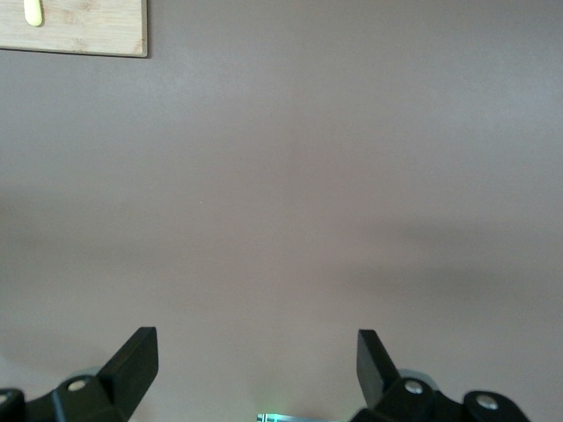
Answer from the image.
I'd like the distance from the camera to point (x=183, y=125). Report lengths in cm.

53.7 centimetres.

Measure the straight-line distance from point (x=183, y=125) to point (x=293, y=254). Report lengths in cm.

27.5 centimetres.

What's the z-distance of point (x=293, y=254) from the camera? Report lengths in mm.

577 millimetres.

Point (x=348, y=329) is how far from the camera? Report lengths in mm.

603 millimetres.

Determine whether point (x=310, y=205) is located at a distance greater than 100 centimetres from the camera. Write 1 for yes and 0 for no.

0

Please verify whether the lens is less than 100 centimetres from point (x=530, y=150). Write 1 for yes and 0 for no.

1

